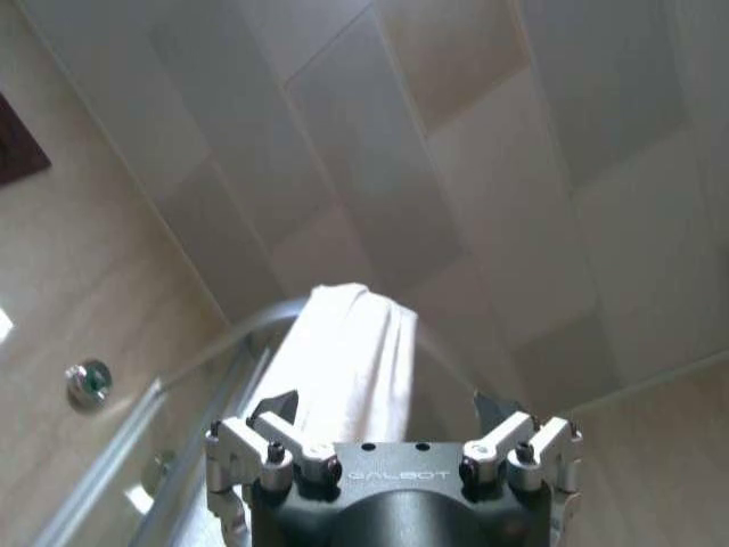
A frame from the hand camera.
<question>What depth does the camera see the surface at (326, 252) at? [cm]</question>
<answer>About 121.3 centimeters</answer>
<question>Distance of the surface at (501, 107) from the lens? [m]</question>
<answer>About 0.978 meters</answer>
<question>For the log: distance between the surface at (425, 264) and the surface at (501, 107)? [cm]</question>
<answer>About 40.2 centimeters</answer>
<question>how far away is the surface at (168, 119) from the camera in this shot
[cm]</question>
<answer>About 113.3 centimeters</answer>
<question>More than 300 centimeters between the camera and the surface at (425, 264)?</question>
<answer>No</answer>
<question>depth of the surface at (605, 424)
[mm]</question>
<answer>About 1196 millimeters</answer>
